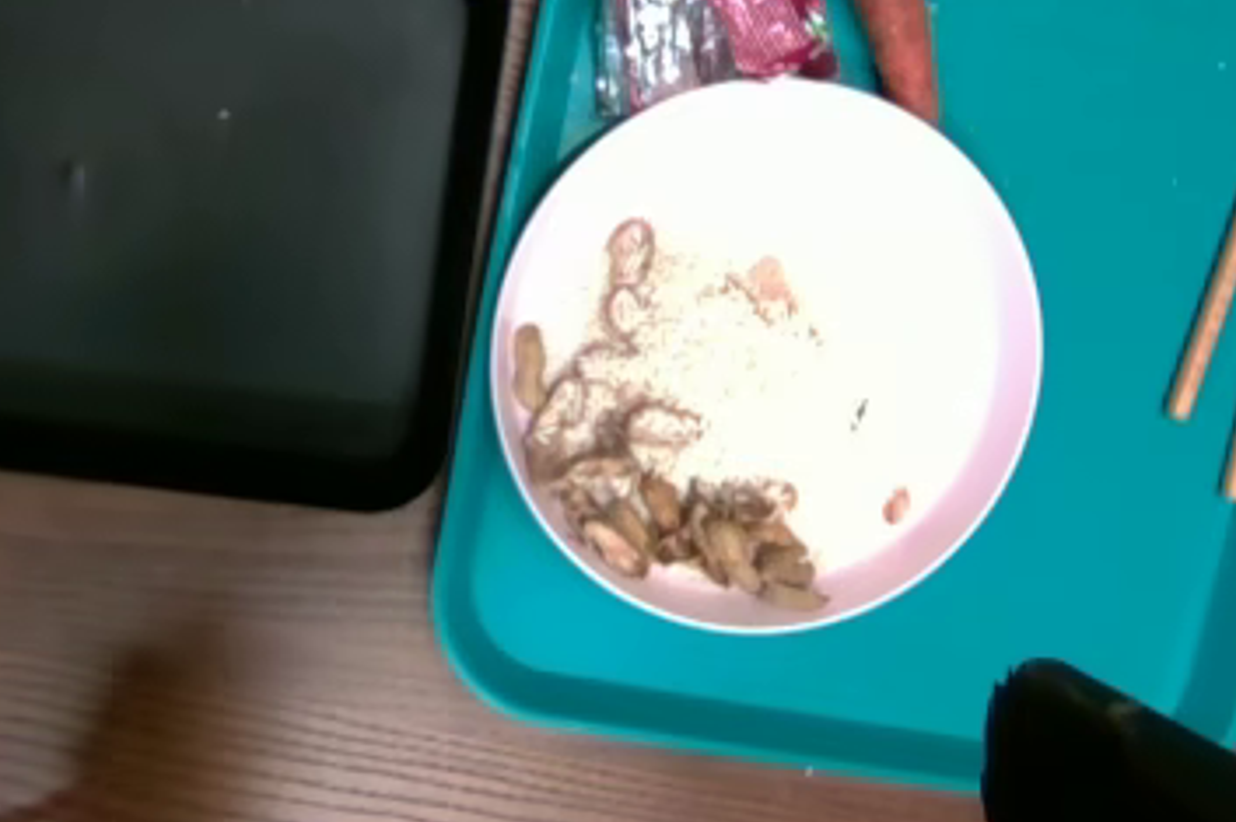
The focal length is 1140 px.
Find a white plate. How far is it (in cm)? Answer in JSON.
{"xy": [786, 173], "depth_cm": 38.3}
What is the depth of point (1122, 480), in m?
0.411
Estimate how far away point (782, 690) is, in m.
0.413
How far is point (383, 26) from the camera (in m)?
0.379
